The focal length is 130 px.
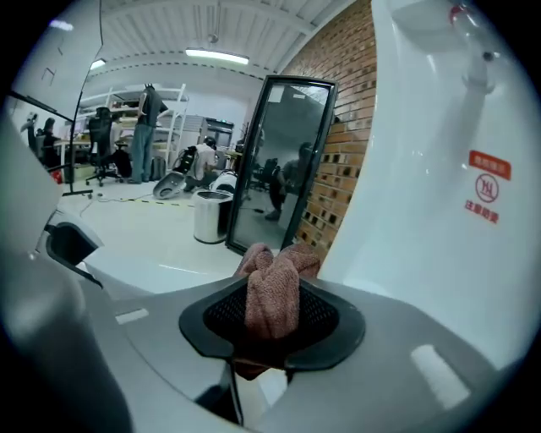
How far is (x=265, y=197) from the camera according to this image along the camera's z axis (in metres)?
0.661

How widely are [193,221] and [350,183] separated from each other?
114.8 cm

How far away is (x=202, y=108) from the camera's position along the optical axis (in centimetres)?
264.5

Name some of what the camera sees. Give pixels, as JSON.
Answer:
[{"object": "cloth", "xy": [273, 295]}]

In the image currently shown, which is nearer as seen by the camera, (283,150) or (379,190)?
(379,190)

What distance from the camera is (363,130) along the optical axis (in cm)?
44.9

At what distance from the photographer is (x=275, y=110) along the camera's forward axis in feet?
1.782

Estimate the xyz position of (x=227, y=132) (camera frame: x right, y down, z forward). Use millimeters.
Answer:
(-1248, -2251, 3124)

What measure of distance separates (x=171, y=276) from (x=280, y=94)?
104.6 centimetres

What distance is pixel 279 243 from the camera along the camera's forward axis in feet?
2.287

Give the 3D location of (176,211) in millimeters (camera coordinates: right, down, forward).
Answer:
(-930, -7, 1063)

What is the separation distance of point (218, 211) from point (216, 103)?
3738mm

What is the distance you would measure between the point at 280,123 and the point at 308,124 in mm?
136

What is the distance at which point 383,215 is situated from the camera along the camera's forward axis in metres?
0.074

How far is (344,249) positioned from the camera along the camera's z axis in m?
0.094

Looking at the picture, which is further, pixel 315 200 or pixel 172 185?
pixel 172 185

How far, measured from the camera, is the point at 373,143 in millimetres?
76

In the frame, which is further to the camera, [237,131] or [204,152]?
[237,131]
